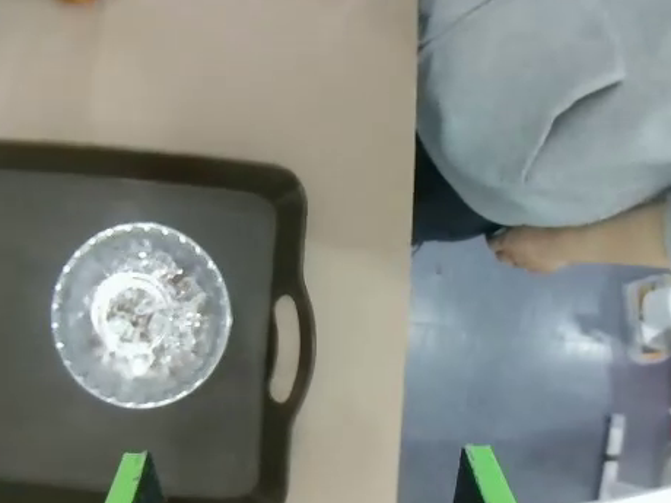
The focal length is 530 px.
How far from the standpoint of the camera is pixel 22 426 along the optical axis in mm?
356

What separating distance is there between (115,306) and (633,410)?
6.365 ft

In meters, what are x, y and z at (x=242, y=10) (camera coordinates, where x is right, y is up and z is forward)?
(-0.087, 0.224, 0.452)

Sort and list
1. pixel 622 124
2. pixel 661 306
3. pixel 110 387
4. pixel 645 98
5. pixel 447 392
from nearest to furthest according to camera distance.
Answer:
pixel 110 387 → pixel 645 98 → pixel 622 124 → pixel 447 392 → pixel 661 306

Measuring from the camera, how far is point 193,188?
1.374ft

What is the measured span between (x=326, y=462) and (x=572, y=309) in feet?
4.67

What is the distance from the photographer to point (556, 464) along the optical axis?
153.7cm

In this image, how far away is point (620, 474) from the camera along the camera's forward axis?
162.7cm

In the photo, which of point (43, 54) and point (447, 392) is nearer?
point (43, 54)

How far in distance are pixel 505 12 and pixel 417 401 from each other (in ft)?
3.87

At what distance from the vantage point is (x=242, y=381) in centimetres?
41.2

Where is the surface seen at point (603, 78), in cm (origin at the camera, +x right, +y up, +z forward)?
(20.1, 13.7, 35.3)

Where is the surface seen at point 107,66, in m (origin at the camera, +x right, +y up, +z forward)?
(-0.199, 0.164, 0.412)

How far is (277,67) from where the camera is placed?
45.4cm

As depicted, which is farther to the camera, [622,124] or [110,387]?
[622,124]

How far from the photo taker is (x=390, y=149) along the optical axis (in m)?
0.47

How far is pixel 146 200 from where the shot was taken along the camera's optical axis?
40.7cm

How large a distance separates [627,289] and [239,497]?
172.3 cm

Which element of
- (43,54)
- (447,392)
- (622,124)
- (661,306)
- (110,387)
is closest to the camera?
(110,387)

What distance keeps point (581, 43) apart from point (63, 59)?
1.408 ft

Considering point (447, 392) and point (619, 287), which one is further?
point (619, 287)

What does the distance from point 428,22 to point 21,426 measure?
541 millimetres

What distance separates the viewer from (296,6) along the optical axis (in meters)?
0.47
